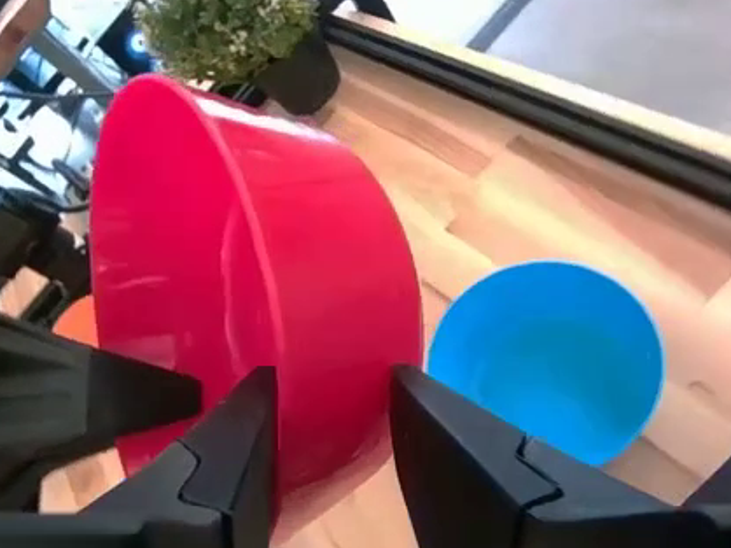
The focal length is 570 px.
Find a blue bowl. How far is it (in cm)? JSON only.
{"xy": [546, 344], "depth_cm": 34.1}
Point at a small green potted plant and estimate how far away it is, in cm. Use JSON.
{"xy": [228, 34], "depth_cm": 42.4}
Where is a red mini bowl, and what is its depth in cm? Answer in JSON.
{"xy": [263, 205], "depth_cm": 9.9}
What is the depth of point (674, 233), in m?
0.33
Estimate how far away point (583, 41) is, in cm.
140.2
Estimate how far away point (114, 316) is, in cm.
20.2
